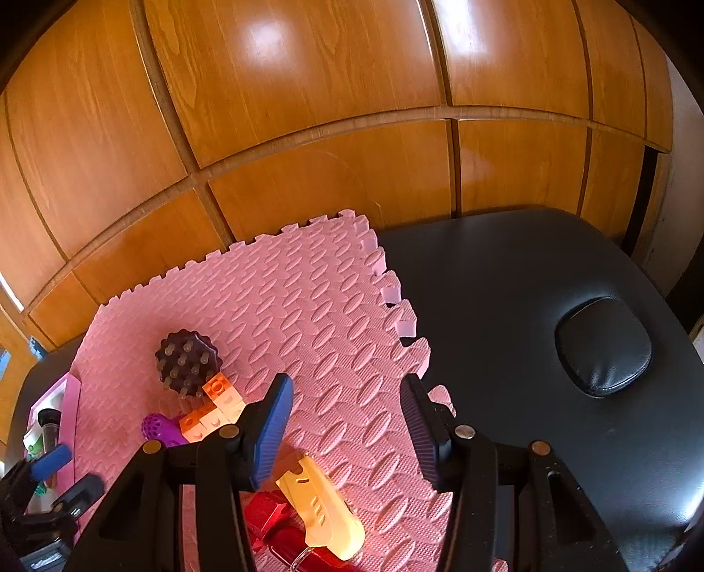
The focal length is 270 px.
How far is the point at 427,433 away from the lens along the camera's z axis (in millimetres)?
79

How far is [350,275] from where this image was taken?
29.3 cm

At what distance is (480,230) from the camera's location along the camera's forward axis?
0.345 m

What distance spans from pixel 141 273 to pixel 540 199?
0.801 meters

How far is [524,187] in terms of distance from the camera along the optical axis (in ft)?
1.311

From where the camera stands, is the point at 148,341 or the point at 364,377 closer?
the point at 364,377

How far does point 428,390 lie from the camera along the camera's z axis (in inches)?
7.36

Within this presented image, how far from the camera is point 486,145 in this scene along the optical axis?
0.344 metres

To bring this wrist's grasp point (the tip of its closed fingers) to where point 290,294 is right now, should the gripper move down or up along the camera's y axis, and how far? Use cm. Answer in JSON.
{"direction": "up", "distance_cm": 5.0}

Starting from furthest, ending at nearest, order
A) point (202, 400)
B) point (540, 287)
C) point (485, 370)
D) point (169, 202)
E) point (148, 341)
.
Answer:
point (169, 202) → point (148, 341) → point (540, 287) → point (202, 400) → point (485, 370)

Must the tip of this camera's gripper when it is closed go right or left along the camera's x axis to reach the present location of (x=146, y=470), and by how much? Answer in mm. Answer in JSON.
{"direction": "left", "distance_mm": 57}

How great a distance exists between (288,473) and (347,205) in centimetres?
36.8

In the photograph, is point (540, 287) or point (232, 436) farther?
point (540, 287)

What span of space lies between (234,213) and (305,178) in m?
0.122

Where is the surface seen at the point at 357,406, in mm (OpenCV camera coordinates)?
(7, 73, 189)

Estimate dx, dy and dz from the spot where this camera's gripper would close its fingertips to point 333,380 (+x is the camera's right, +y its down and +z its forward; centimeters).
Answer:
(-1.1, 2.1, 7.9)

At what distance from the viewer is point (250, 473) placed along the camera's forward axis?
0.060 m

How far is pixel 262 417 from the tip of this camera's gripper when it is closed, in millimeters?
55

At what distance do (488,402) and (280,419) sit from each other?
0.157 meters

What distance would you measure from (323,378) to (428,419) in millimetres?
136

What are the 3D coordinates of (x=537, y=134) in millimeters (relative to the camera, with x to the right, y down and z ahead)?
(345, -313, 325)

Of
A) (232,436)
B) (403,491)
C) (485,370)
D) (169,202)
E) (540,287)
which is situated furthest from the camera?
(169,202)

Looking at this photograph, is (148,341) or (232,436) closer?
(232,436)

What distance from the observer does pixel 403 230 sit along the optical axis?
371 millimetres

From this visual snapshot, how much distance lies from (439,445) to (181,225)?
453 millimetres

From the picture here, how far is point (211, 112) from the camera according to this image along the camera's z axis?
0.263m

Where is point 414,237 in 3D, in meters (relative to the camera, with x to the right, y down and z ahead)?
(0.093, -0.095, 0.354)
